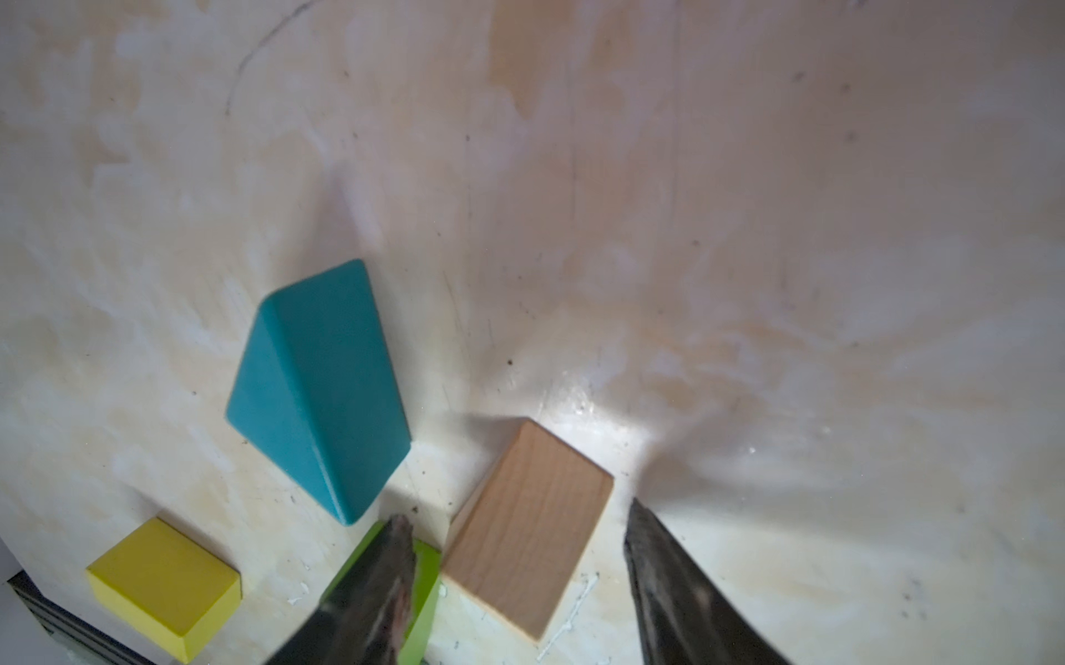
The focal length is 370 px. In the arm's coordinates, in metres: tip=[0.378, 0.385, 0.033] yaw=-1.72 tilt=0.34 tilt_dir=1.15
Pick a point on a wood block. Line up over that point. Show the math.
Wood block: pixel (527, 529)
Where the gripper would land: (522, 532)
Error right in the image ≈ 0.003 m
Error up in the image ≈ 0.011 m
Image right, in the arm's axes = (cos(yaw), sin(yaw)) = (cos(-1.72), sin(-1.72)) = (-0.149, -0.989)
Image up, in the arm's axes = (-sin(yaw), cos(yaw)) = (0.989, -0.149)
Move = error right * image right + error up * image up = 0.003 * (-0.149, -0.989) + 0.011 * (0.989, -0.149) = (0.010, -0.005) m
New position = tip + move = (0.378, 0.385) + (0.010, -0.005) = (0.388, 0.380) m
Length of the move = sqrt(0.010^2 + (-0.005)^2) = 0.011 m
Already lined up (within 0.02 m)? 0.011 < 0.02, so yes
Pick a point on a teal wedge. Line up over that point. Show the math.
Teal wedge: pixel (323, 391)
Where the gripper would land: (522, 532)
Error right in the image ≈ -0.044 m
Error up in the image ≈ 0.037 m
Image right, in the arm's axes = (cos(yaw), sin(yaw)) = (cos(-1.72), sin(-1.72)) = (-0.149, -0.989)
Image up, in the arm's axes = (-sin(yaw), cos(yaw)) = (0.989, -0.149)
Move = error right * image right + error up * image up = -0.044 * (-0.149, -0.989) + 0.037 * (0.989, -0.149) = (0.043, 0.038) m
New position = tip + move = (0.378, 0.385) + (0.043, 0.038) = (0.421, 0.423) m
Length of the move = sqrt(0.043^2 + 0.038^2) = 0.057 m
Already lined up (within 0.02 m)? 0.057 >= 0.02, so no
